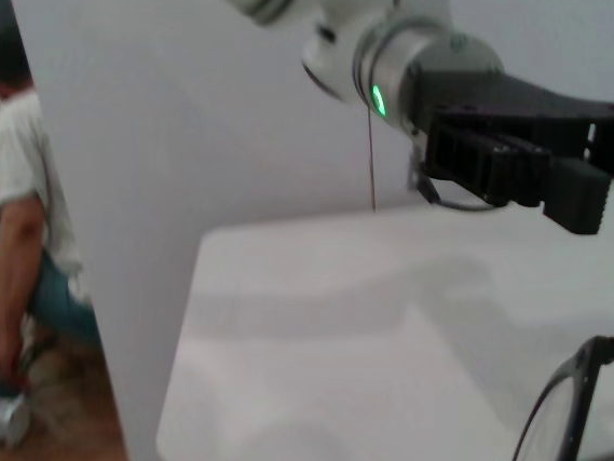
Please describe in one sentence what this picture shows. The picture shows a robotic arm with a black gripper above a pale, flat surface, with a person partly visible beyond a partition and a dark curved frame in the lower right corner.
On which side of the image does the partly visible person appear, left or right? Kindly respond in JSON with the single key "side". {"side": "left"}
Camera distance of the person at column 19, row 195? 1.340 metres
How far off is the person at column 19, row 195 from the spot at column 57, row 303? 0.240 metres
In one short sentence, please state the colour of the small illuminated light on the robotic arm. The light is green.
